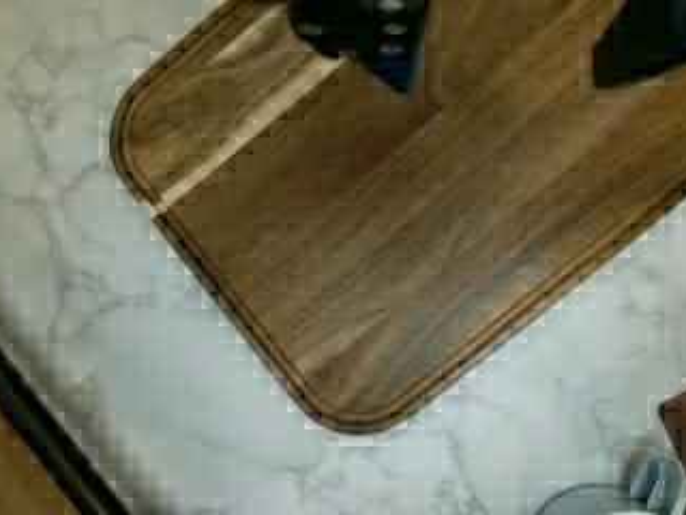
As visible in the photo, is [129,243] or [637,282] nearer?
[637,282]

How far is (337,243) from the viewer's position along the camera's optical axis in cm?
46.3

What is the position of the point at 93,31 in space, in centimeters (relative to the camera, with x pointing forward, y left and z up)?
(51.1, 18.9, 17.2)

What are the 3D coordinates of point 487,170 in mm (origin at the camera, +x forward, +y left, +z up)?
(453, -100, 60)

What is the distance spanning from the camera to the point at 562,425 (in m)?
0.449

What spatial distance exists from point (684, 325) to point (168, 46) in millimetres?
419

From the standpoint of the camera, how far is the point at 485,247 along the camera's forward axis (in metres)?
0.449

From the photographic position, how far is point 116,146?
49.6 cm

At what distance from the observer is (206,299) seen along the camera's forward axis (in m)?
0.487

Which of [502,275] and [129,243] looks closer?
[502,275]

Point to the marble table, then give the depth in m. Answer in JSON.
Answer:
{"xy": [48, 194], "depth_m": 0.508}

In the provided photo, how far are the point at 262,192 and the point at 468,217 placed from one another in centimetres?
14.6

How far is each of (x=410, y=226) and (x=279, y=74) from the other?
14.5cm

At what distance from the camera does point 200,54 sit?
0.491 m

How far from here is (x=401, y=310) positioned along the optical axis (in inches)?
17.88

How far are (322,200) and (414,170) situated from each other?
0.068 meters

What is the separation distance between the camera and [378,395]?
453mm
